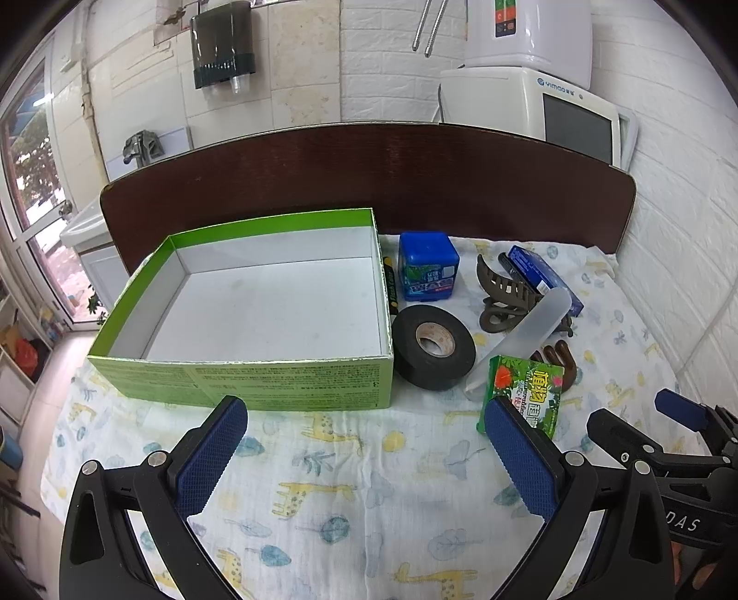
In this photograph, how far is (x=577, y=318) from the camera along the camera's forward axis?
275 mm

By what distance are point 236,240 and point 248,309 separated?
96mm

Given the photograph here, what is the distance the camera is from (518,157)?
0.267m

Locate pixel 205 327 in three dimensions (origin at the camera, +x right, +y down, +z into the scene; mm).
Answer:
(-179, 14, 276)

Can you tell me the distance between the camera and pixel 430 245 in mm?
277

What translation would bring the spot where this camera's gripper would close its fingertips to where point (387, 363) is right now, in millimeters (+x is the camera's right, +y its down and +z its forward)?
(12, -6, 37)

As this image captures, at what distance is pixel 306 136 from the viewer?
0.258 meters

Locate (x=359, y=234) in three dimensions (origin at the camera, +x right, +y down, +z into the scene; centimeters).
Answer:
(-1.0, -9.6, 32.9)

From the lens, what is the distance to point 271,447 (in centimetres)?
18.7

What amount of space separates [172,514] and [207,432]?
35 millimetres

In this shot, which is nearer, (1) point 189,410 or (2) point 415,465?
(2) point 415,465

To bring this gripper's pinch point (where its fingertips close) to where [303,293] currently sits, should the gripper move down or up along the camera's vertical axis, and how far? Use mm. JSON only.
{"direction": "up", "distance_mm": 59}

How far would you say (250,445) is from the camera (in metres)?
0.188

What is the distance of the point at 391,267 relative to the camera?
1.035 ft

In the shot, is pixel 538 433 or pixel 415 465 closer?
pixel 538 433

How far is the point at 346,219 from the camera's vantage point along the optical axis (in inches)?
12.37

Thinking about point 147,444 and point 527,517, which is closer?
point 527,517

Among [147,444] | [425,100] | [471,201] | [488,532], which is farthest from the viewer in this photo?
[425,100]

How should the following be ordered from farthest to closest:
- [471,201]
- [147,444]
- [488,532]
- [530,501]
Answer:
[471,201] > [147,444] > [488,532] > [530,501]

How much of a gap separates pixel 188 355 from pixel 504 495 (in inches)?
12.20

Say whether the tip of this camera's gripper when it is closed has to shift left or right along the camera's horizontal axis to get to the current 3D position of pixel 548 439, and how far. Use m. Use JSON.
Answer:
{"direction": "right", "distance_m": 0.058}

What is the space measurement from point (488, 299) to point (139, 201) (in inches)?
18.44

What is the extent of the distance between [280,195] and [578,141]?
1.428ft

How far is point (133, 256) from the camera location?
13.36 inches

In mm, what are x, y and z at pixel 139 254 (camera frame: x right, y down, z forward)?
(-362, -98, 338)

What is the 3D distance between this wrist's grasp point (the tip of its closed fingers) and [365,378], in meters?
0.048

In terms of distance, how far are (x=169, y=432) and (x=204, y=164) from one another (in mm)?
295
